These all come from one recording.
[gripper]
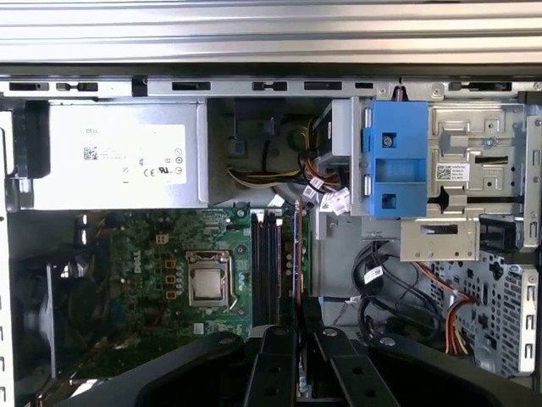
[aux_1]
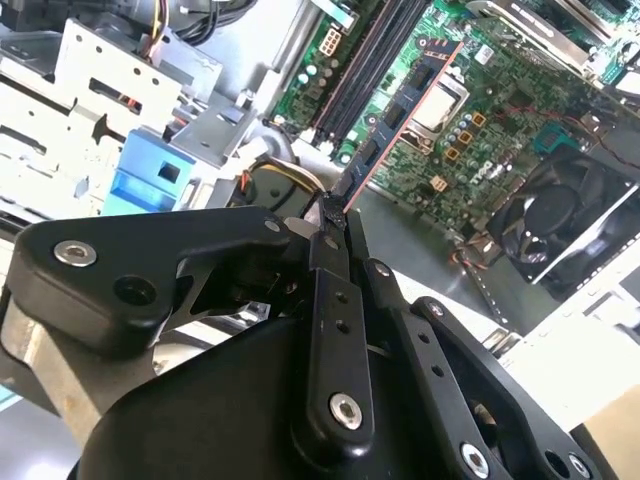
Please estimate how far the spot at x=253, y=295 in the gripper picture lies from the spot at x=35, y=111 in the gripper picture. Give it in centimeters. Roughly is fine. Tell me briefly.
The distance is about 27 centimeters.
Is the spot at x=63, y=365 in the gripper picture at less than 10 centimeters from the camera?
No.
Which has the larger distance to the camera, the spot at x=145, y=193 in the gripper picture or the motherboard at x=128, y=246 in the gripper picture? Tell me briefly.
The motherboard at x=128, y=246 in the gripper picture is deeper.
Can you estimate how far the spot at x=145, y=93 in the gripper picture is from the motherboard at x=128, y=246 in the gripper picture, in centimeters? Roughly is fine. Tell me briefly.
I get 22 centimeters.
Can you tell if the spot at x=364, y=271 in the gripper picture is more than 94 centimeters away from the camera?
No.
